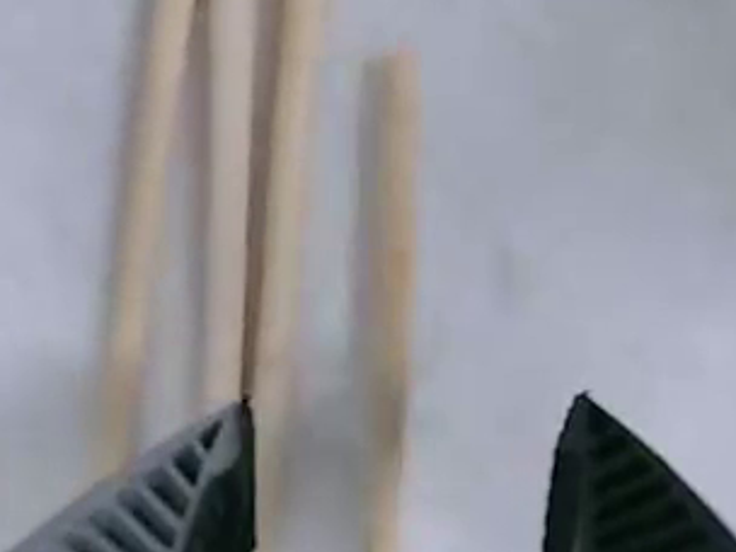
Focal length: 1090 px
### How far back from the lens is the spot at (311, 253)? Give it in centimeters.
15.5 centimeters

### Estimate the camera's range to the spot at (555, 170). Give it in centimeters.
15.0 centimeters

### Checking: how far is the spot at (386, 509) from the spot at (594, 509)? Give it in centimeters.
6.8 centimeters

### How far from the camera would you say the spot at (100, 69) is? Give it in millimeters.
144 millimeters

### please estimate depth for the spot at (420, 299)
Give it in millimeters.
158 millimeters

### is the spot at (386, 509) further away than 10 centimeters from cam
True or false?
true

